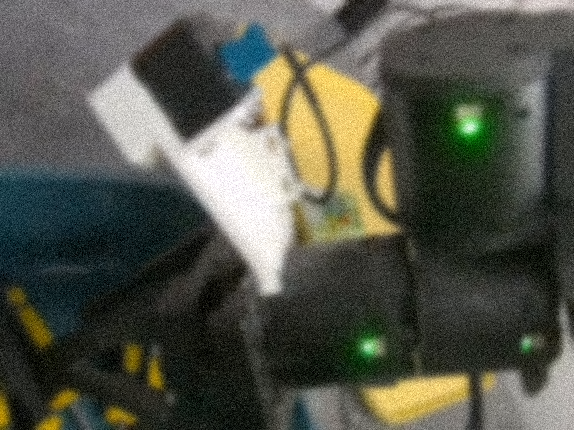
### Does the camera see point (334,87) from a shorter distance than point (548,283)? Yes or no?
no

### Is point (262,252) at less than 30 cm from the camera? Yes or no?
yes

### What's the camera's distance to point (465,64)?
17.2 cm

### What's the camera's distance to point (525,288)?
20.6 cm

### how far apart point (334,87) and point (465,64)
55.1 cm

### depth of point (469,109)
17.0 cm

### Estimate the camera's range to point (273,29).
68.7 cm

